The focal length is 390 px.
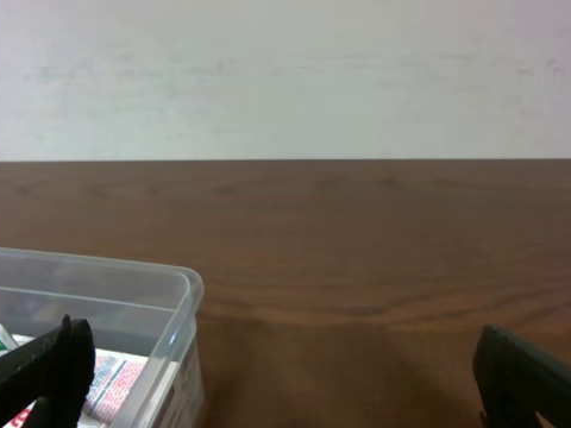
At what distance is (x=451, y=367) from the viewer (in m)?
0.281

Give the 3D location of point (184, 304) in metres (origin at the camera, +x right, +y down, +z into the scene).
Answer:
(-0.055, 0.050, 0.209)

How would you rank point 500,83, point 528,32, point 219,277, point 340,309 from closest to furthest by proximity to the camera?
point 340,309
point 219,277
point 528,32
point 500,83

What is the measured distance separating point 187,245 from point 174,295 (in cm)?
19.3

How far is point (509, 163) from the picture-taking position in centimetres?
57.7

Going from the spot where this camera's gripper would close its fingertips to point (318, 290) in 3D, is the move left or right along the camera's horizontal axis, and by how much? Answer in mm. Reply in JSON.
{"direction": "right", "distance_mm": 31}

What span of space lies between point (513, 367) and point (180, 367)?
0.579 feet

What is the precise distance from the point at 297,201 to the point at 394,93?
0.219 m

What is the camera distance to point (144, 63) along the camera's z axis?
1.801 feet

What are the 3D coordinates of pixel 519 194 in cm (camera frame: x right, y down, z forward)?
(30.2, -2.5, 49.7)

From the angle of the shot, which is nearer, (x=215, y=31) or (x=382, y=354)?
(x=382, y=354)

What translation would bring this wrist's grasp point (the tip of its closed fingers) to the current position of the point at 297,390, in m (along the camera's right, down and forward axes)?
(0.009, 0.089, 0.175)

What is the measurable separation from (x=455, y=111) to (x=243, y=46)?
0.319 metres

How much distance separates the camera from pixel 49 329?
0.280m

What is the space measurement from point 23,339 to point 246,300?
6.84 inches

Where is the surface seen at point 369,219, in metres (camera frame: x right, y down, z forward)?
(0.099, 0.006, 0.458)

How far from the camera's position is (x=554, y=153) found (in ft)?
1.928

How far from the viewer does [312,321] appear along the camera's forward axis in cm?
32.4

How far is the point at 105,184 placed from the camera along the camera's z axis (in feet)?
1.871

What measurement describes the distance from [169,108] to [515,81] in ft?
1.645

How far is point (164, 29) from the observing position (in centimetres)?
52.3

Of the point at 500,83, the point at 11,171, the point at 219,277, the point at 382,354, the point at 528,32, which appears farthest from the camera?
the point at 11,171

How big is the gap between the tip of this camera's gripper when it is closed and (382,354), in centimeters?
22.4

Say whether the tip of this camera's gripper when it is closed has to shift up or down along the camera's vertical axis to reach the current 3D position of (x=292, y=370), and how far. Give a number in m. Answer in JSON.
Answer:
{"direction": "down", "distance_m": 0.081}

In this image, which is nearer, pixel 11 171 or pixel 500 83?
pixel 500 83

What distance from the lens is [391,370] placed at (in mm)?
282

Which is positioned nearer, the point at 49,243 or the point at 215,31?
the point at 49,243
